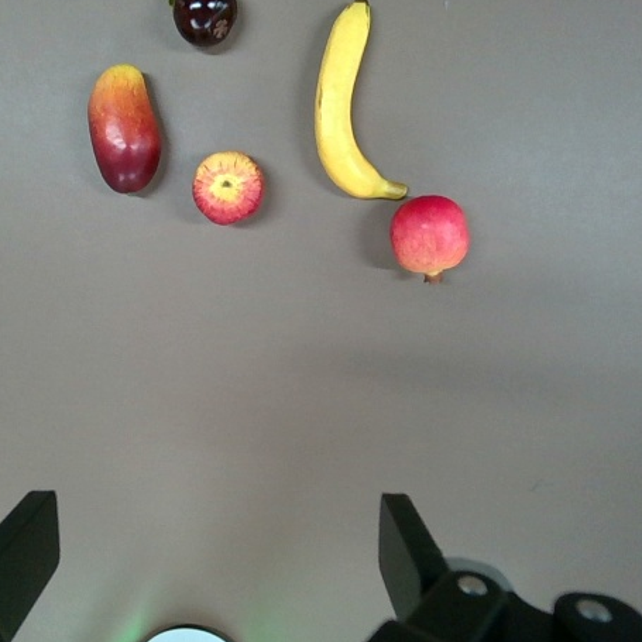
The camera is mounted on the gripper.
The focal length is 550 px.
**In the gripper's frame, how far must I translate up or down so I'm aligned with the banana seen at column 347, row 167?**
Up 0.174 m.

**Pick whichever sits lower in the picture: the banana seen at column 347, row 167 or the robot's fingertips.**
The robot's fingertips.

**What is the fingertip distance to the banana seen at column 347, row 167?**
0.438 m.

